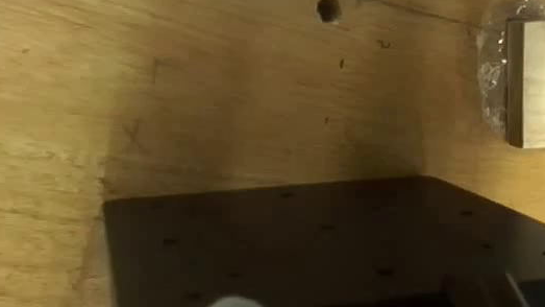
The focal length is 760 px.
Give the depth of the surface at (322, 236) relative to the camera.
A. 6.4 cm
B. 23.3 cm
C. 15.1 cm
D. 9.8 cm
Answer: B. 23.3 cm
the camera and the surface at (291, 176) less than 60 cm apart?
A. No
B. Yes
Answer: B. Yes
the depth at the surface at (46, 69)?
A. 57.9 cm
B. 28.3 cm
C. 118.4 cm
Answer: B. 28.3 cm
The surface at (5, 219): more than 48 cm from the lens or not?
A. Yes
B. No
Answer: B. No
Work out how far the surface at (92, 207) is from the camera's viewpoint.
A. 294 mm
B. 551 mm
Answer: A. 294 mm
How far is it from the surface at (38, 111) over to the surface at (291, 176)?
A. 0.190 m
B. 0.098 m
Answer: B. 0.098 m
